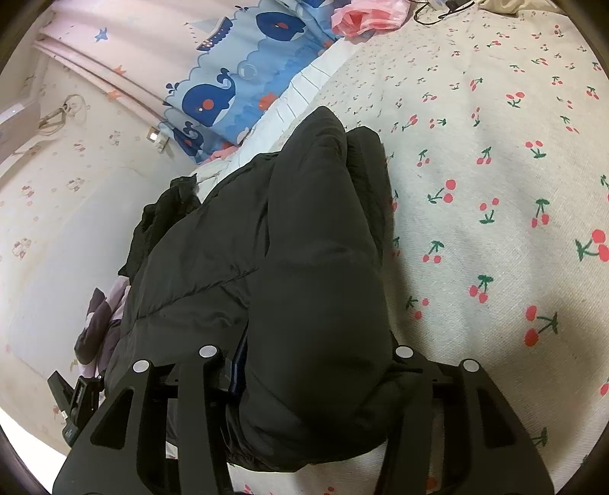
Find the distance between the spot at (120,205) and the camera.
99.9 cm or so.
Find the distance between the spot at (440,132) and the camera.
11.9 cm or so.
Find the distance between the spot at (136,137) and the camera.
104.4 cm or so.
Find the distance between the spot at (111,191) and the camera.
98.2 cm or so.
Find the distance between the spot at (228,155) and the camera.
99.6 cm or so.
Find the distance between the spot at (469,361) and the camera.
6.3 cm or so.
